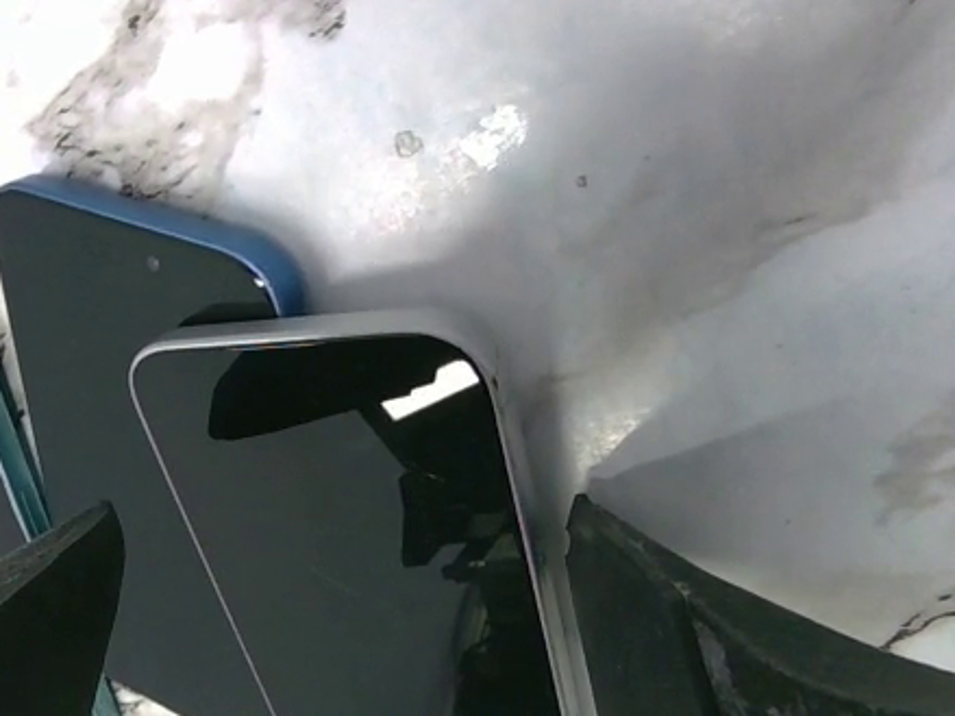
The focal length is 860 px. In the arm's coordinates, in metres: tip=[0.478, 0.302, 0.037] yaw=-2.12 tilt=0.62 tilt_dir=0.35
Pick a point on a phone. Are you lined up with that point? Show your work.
Phone: at (338, 453)
Going straight down, the gripper lands at: (366, 504)
Gap right in the picture ≈ -0.005 m
Gap up in the picture ≈ 0.010 m
Picture right, in the arm's axes = (cos(yaw), sin(yaw)) = (cos(-2.12), sin(-2.12)) = (-0.522, -0.853)
Picture up, in the arm's axes = (-sin(yaw), cos(yaw)) = (0.853, -0.522)
Move = gap right × picture right + gap up × picture up = -0.005 × (-0.522, -0.853) + 0.010 × (0.853, -0.522) = (0.011, -0.001) m
New position = tip + move = (0.478, 0.302) + (0.011, -0.001) = (0.489, 0.301) m
Distance to move = √(0.011² + (-0.001)²) = 0.011 m
Lined up (within 0.02 m)? 0.011 < 0.02, so yes
